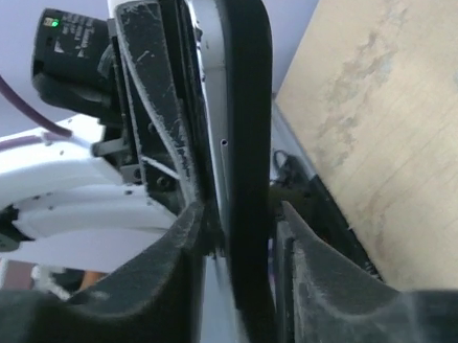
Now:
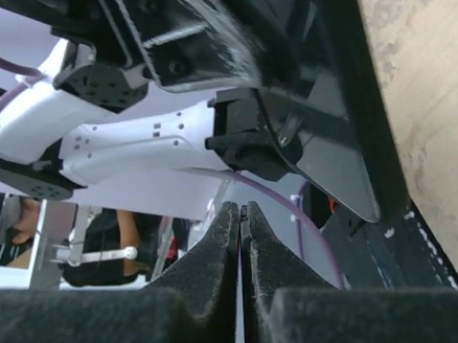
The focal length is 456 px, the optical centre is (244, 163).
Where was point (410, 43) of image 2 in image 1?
[368, 118]
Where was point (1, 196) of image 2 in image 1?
out of view
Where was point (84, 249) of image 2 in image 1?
hidden
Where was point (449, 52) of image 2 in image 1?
[402, 129]
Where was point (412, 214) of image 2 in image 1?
[374, 277]
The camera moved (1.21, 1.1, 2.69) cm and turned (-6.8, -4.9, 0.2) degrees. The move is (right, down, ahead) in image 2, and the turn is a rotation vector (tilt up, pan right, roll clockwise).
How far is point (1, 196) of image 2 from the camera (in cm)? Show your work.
Match in image 1: out of view, so can't triangulate
Depth ≈ 114.9 cm
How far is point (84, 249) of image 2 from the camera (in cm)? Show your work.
Match in image 1: hidden, so can't triangulate
Depth ≈ 128.3 cm
